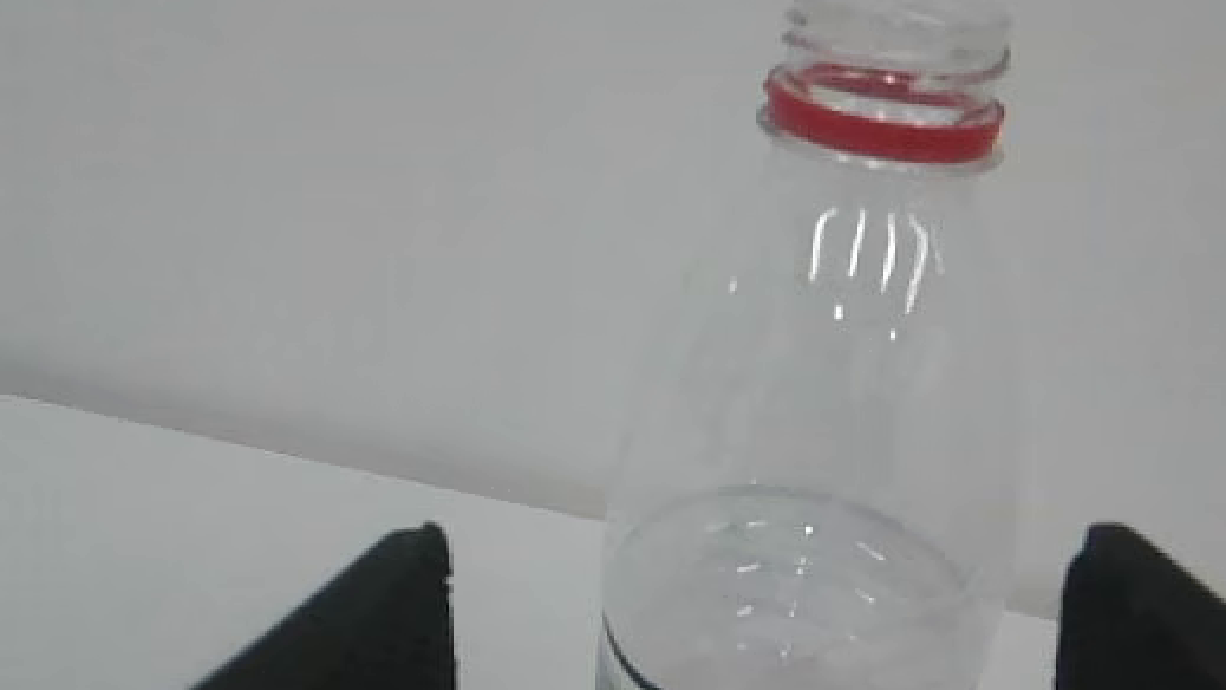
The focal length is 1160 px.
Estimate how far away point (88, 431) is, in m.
0.43
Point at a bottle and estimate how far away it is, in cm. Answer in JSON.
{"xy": [806, 547], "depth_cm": 16.8}
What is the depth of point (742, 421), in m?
0.41
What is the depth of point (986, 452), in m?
0.40
